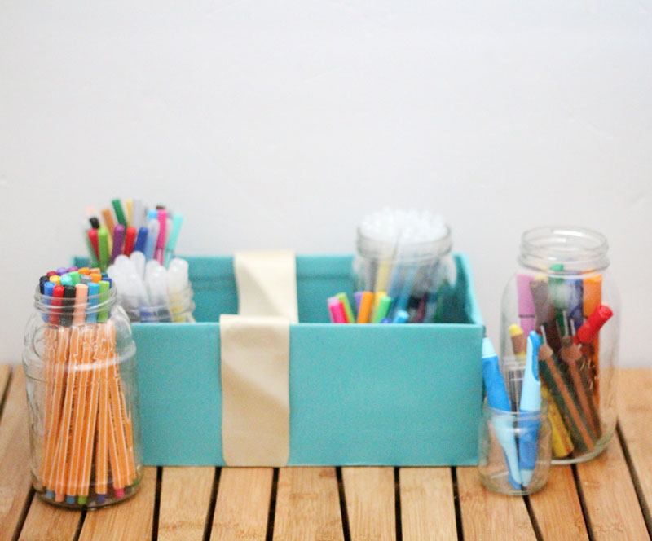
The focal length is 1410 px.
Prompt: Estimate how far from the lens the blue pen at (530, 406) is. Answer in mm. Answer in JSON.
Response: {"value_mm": 1072}

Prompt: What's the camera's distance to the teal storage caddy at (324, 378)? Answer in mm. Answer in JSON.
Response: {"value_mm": 1096}

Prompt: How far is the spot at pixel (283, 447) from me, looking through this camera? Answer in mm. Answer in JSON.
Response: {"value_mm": 1118}

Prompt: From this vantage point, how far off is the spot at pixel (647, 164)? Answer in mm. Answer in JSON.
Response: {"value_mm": 1219}

